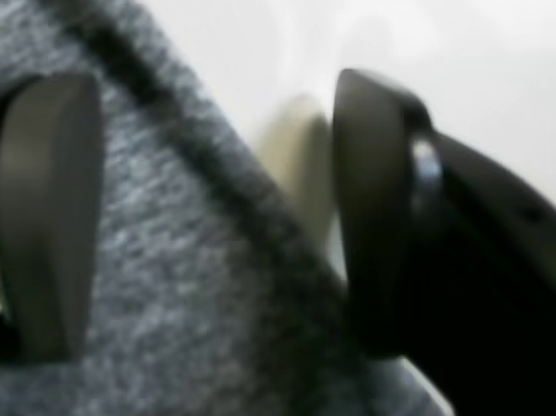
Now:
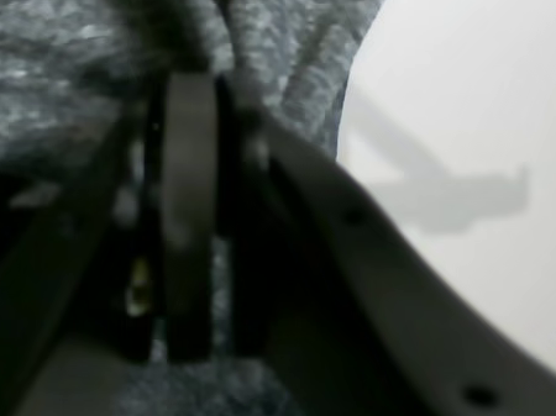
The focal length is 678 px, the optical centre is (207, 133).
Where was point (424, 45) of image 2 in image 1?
out of view
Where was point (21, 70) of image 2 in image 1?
moved
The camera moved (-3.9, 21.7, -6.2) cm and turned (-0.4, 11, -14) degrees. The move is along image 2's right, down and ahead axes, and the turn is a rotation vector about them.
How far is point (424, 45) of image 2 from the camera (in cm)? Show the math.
In image 1: out of view, so can't triangulate
Depth by eye ≈ 20.4 cm
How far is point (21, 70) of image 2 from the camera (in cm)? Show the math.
In image 1: it moved, so can't triangulate
Depth by eye ≈ 13.0 cm
